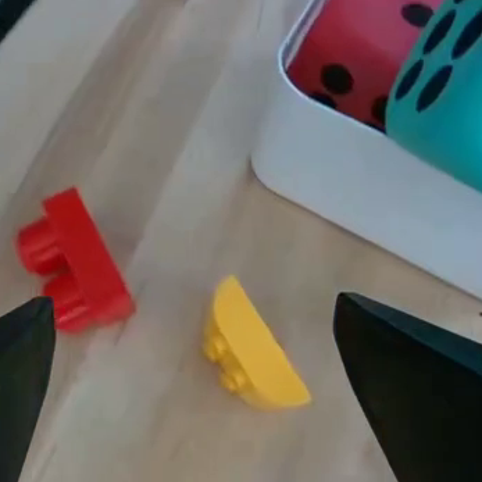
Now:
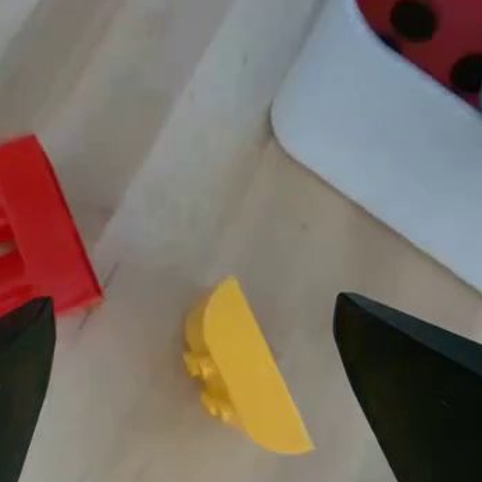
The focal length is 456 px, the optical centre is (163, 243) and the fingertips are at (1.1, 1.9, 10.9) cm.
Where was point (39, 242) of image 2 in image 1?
[85, 265]
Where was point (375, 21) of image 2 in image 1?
[312, 85]
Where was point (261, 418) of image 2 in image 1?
[265, 376]
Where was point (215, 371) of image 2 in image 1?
[226, 345]
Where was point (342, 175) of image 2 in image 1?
[311, 198]
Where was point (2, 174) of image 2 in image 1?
[55, 216]
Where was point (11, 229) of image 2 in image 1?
[64, 257]
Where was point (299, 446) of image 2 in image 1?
[299, 398]
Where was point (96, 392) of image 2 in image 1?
[135, 382]
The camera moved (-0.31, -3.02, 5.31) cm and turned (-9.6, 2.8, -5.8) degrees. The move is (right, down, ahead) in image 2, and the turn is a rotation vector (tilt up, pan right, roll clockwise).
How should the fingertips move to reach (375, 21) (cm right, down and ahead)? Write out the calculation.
Match in image 1: (312, 85)
Lens distortion: small
With the camera's turn undone = (312, 85) rotated by (9.6, -2.8, 5.8) degrees = (318, 13)
Shift in x = 318 - 375 = -57 px
Pixels from centre = 318 - 163 = 155 px
Depth = (focal length · move right - pixels from centre · move ahead) / shift = (456 · (-0.31) - 155 · 5.31) / (-57) = (-141.36 - 823.05) / (-57) = -964.41 / (-57) = 16.9 cm
Right of the camera ≈ 8.0 cm
Down from the camera ≈ -8.3 cm
Offset = (right, down, depth) - fingertips = (8.0, -8.3, 16.9) - (1.1, 1.9, 10.9) = (6.9, -10.2, 6.0) cm
Between the fingers? no
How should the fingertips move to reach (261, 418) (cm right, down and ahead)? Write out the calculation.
Match in image 1: (265, 376)
Lens distortion: small
With the camera's turn undone = (265, 376) rotated by (9.6, -2.8, 5.8) degrees = (229, 304)
Shift in y = 304 - 418 = -114 px
Pixels from centre = 304 - 243 = 61 px
Depth = (focal length · move down - pixels from centre · move ahead) / shift = (456 · (-3.02) - 61 · 5.31) / (-114) = (-1377.12 - 323.91) / (-114) = -1701.03 / (-114) = 14.9 cm
Right of the camera = (x - centre x) · depth / focal length = (261 - 163) · 14.9 / 456 = 3.2 cm
Down from the camera = (y - centre y) · depth / focal length = (418 - 243) · 14.9 / 456 = 5.7 cm
Offset = (right, down, depth) - fingertips = (3.2, 5.7, 14.9) - (1.1, 1.9, 10.9) = (2.1, 3.8, 4.0) cm
Between the fingers? no
